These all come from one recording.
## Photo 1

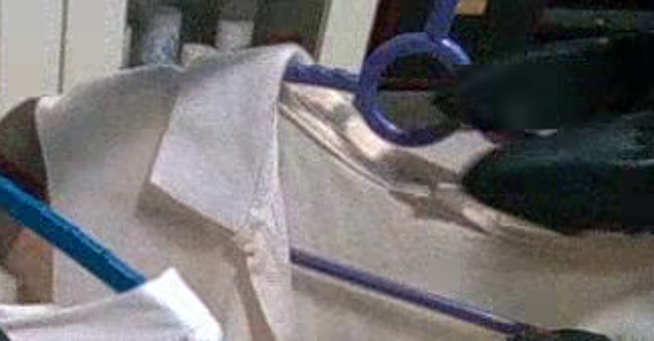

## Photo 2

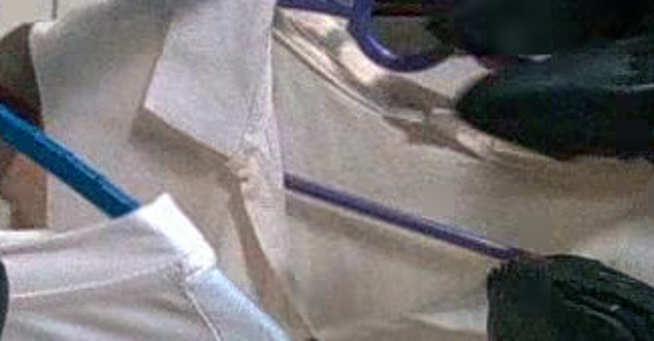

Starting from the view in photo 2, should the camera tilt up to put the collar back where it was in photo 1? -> yes
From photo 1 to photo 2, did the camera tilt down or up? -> down
